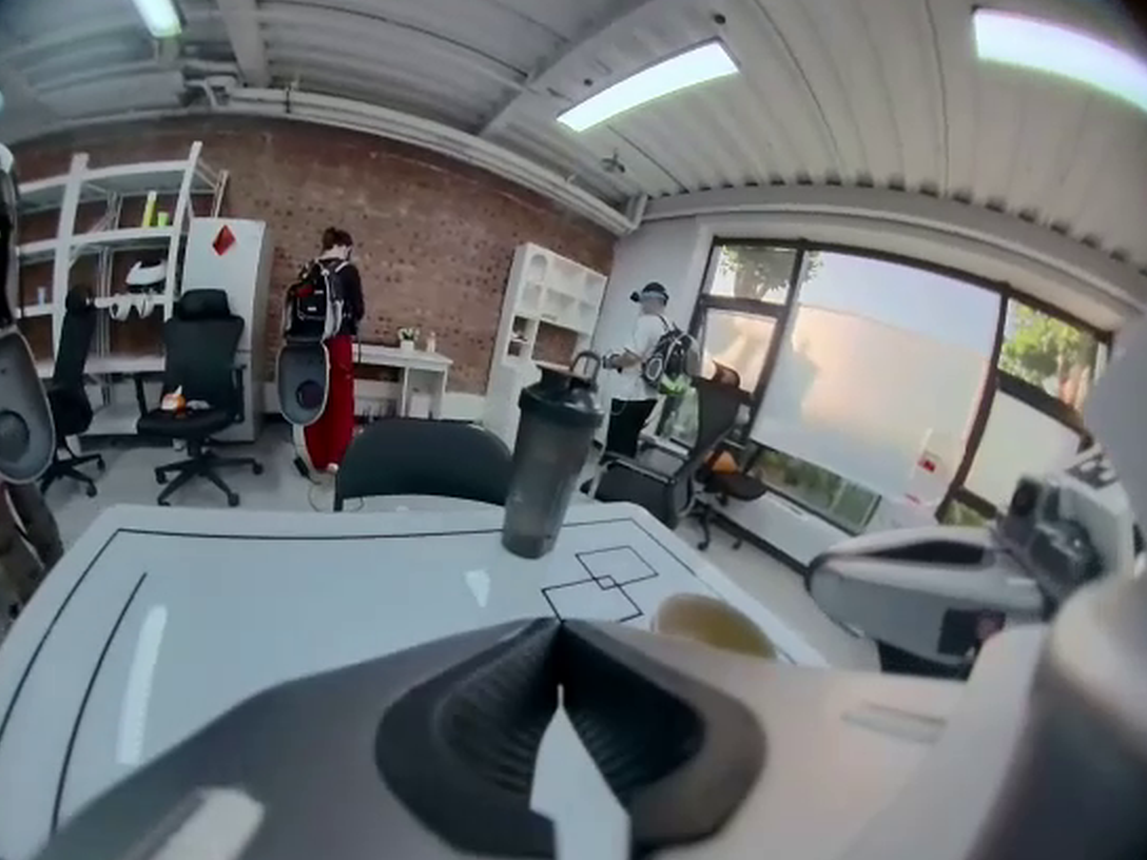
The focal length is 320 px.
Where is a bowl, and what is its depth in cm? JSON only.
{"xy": [715, 624], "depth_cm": 27.9}
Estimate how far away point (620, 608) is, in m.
0.330
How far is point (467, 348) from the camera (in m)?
3.009
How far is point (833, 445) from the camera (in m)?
2.049
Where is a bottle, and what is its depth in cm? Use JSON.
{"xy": [551, 466], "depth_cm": 32.8}
